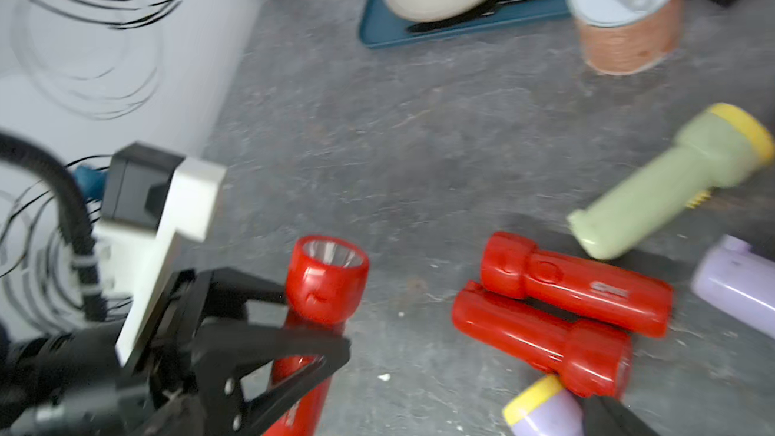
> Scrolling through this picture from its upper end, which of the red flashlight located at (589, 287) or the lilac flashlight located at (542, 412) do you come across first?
the red flashlight
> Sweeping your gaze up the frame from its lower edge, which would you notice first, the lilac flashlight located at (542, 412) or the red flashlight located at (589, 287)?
the lilac flashlight
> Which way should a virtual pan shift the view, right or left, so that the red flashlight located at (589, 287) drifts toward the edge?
left
